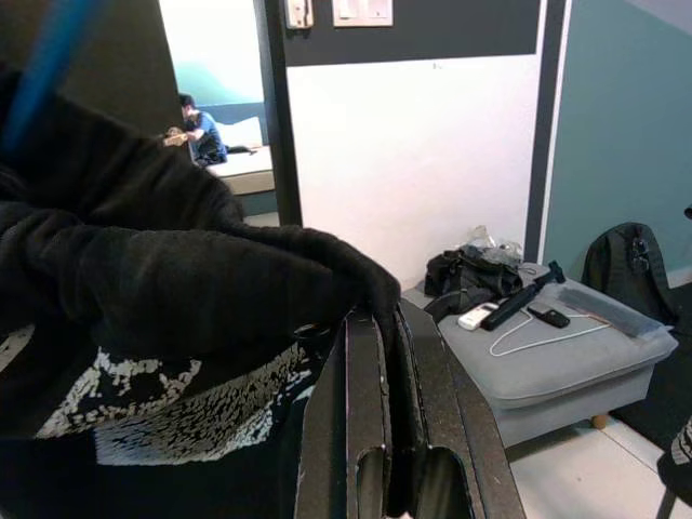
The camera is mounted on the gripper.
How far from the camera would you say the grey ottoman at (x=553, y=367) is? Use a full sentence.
In camera coordinates, the grey ottoman at (x=553, y=367) has a depth of 93.7 cm.
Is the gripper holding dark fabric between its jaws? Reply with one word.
Yes
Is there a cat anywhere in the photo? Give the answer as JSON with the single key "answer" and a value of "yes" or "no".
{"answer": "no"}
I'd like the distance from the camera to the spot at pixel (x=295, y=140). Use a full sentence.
Along the camera's viewing axis, the spot at pixel (x=295, y=140) is 109.9 cm out.
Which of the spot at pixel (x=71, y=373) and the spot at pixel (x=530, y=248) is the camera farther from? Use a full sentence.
Measured from the camera, the farther of the spot at pixel (x=71, y=373) and the spot at pixel (x=530, y=248) is the spot at pixel (x=530, y=248).
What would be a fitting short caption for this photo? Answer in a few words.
Gripper grasping a black cloth indoors
